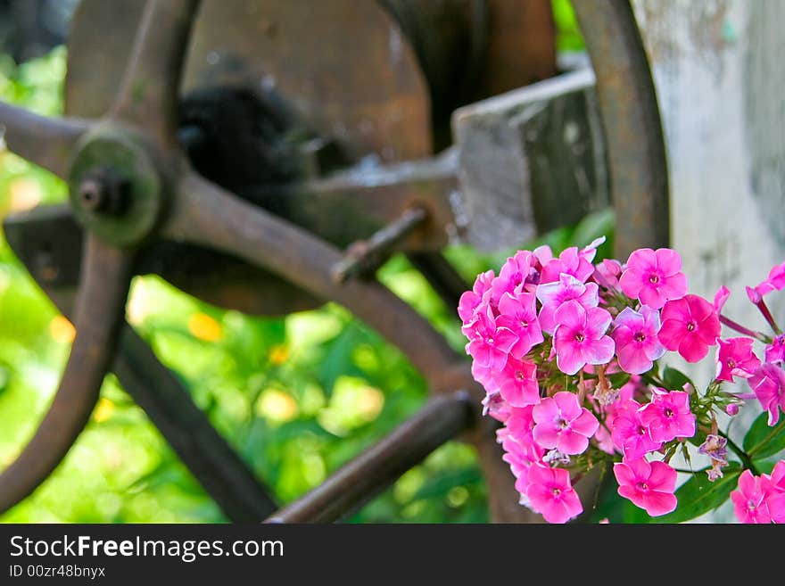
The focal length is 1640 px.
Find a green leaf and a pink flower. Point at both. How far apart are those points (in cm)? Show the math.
Green leaf: pixel (702, 495), depth ≈ 77.1 cm
Pink flower: pixel (581, 337), depth ≈ 72.7 cm
Gap across the image ≈ 9.8 cm
Depth gap = 77.1 - 72.7 = 4.4 cm
Distance = √(gap across the image² + depth gap²) = √(9.8² + 4.4²) = 10.7 cm
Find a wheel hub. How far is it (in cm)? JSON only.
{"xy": [116, 186], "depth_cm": 111.3}
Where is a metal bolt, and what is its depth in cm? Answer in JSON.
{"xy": [103, 193], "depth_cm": 110.6}
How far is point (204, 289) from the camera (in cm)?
132.8
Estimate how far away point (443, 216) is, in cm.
112.5
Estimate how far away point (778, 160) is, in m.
1.163
